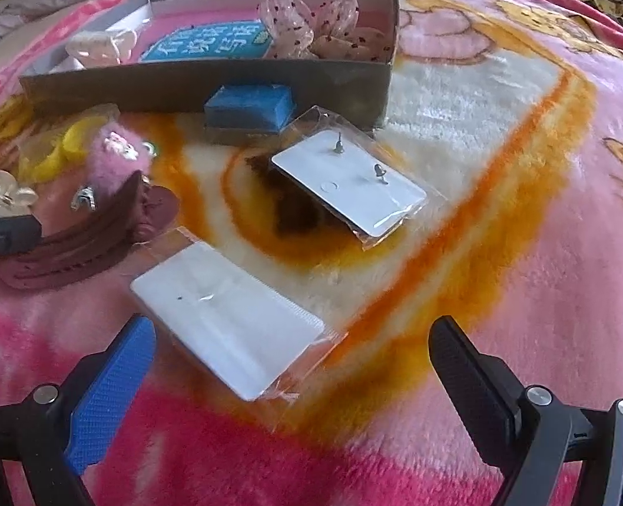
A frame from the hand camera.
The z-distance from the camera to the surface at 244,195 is 16.7 centimeters.
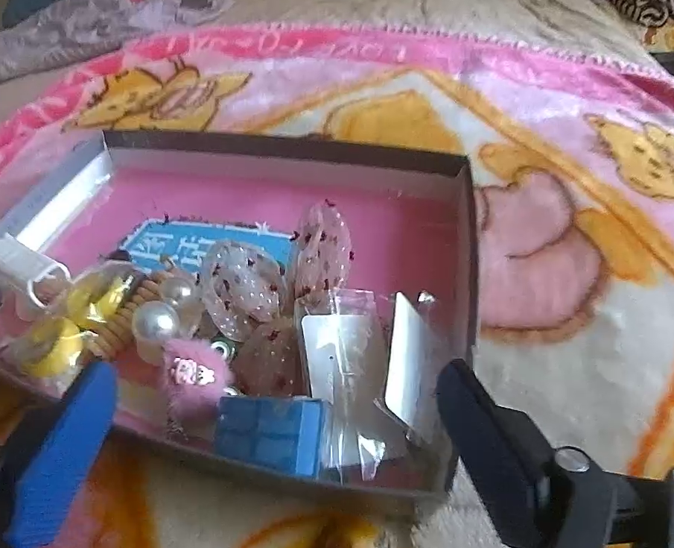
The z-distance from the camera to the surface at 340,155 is 31.6 centimeters.
